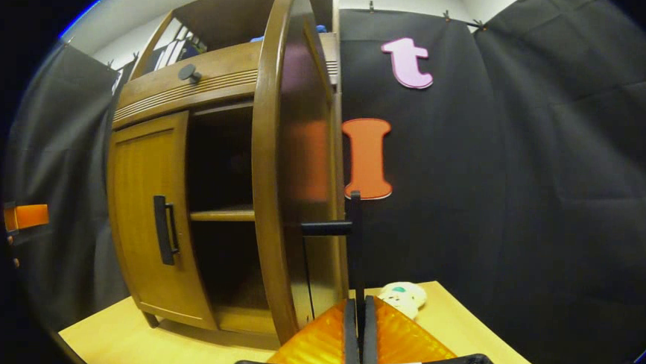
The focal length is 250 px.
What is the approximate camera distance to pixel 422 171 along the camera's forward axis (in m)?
0.724

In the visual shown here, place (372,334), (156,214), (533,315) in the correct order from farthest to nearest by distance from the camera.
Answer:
1. (533,315)
2. (156,214)
3. (372,334)

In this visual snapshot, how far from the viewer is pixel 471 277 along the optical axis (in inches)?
27.14

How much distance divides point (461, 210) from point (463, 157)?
210 millimetres

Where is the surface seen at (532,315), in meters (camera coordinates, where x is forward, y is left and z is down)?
(0.440, -0.686, 0.498)

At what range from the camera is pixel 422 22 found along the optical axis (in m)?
0.768

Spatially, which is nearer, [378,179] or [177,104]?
[177,104]

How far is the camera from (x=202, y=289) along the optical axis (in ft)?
1.039

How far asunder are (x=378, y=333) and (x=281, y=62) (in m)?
0.171

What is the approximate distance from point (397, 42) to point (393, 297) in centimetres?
95.9

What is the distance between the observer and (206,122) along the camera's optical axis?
0.359 metres

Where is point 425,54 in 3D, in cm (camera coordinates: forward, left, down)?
(74.9, -37.5, -57.8)

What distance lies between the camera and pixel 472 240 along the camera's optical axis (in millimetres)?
698

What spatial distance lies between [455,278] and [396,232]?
0.318 m

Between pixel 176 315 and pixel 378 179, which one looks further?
pixel 378 179

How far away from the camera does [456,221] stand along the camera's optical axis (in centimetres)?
70.7

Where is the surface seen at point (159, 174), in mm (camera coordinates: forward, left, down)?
(326, 268, -19)

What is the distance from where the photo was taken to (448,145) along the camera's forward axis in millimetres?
725

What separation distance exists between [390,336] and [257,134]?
13.2 cm

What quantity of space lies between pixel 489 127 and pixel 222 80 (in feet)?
2.853

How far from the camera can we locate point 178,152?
32.4 cm

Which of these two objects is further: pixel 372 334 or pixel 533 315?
pixel 533 315

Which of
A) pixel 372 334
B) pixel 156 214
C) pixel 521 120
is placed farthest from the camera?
pixel 521 120
